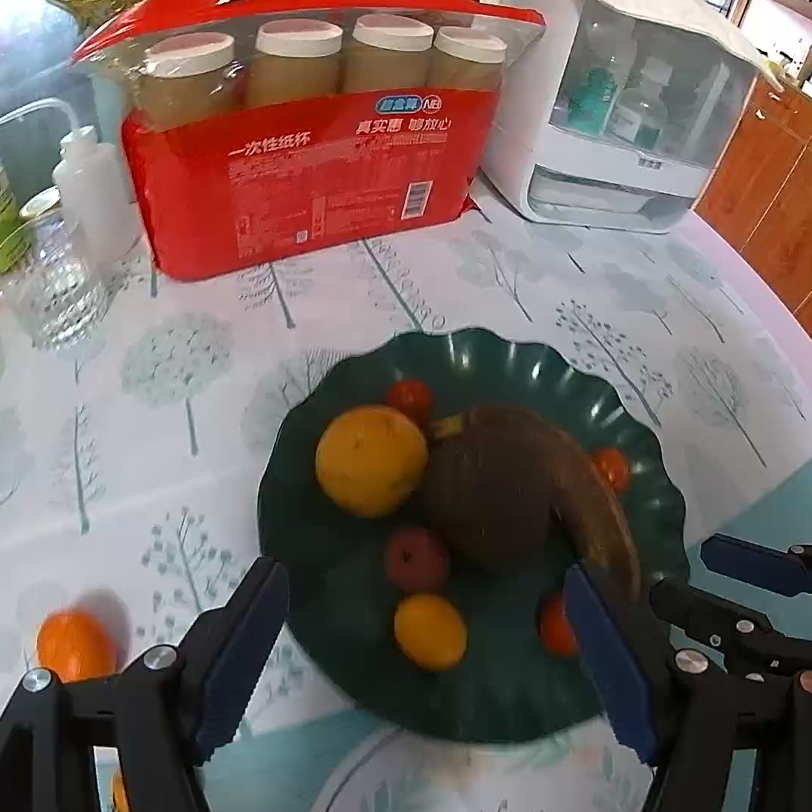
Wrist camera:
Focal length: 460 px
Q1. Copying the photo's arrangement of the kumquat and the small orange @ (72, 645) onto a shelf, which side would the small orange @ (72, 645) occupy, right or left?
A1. Left

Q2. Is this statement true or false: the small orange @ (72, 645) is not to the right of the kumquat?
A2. True

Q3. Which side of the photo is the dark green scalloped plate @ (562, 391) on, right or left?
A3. Right

